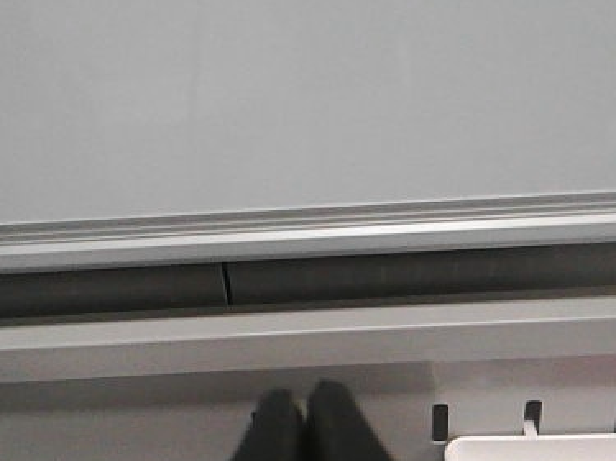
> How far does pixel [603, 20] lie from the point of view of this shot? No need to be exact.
0.26 meters
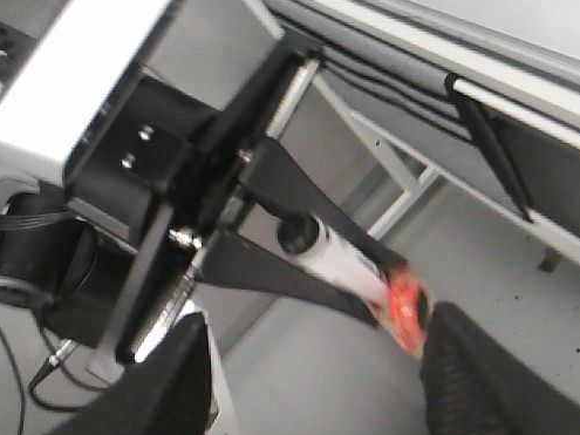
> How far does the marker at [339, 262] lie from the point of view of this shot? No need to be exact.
0.19 meters
